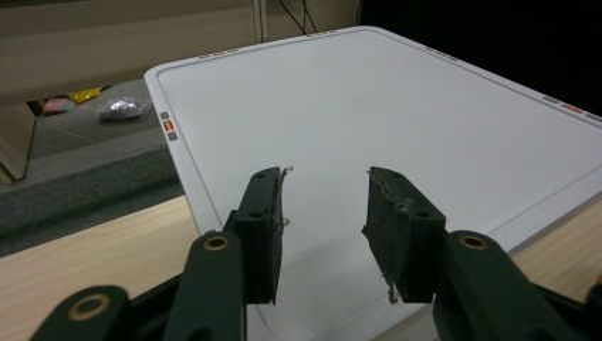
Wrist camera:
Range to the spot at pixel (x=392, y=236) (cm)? From the lens, the spot at pixel (x=392, y=236) is about 8.1 centimetres away.
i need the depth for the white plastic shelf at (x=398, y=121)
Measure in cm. The depth of the white plastic shelf at (x=398, y=121) is 20.1 centimetres.
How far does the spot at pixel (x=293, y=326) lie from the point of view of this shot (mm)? From the viewpoint of this photo, the spot at pixel (x=293, y=326) is 104 millimetres away.
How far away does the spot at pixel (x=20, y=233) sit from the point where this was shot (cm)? The camera is separated from the spot at pixel (x=20, y=233) by 114.5 centimetres.
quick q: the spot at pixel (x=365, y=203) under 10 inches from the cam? yes
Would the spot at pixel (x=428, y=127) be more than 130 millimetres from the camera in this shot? yes
